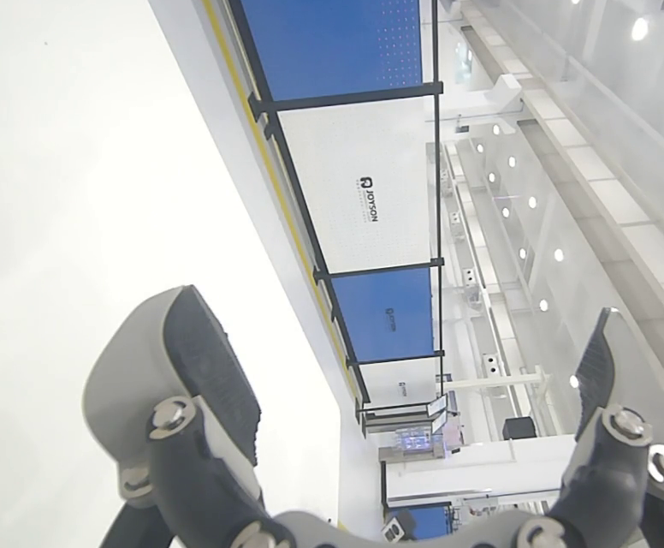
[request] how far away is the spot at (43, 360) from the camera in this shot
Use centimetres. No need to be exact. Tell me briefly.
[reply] The spot at (43, 360) appears at a camera distance of 25 centimetres.
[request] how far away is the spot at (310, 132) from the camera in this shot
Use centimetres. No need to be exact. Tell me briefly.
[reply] The spot at (310, 132) appears at a camera distance of 234 centimetres.
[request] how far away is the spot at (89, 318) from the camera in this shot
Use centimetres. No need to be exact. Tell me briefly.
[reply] The spot at (89, 318) appears at a camera distance of 29 centimetres.
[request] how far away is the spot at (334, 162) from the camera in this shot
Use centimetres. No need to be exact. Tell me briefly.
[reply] The spot at (334, 162) appears at a camera distance of 244 centimetres.
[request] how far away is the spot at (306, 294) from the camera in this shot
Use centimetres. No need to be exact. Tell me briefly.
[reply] The spot at (306, 294) appears at a camera distance of 279 centimetres.
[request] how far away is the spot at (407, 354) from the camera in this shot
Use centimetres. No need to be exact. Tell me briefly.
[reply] The spot at (407, 354) appears at a camera distance of 359 centimetres.
